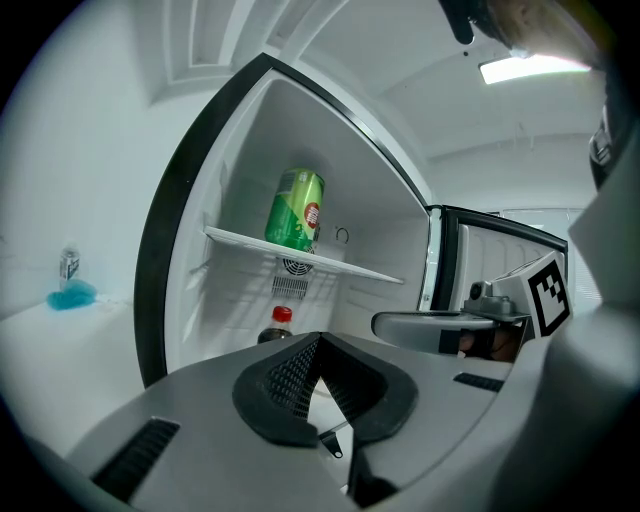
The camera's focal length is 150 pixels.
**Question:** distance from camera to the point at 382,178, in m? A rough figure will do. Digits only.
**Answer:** 0.22

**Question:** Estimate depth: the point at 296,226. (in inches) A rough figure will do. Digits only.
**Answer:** 7

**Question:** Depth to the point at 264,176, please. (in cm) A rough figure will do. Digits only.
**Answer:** 26

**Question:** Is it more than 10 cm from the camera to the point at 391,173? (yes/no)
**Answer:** yes

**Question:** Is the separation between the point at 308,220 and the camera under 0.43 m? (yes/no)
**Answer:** yes

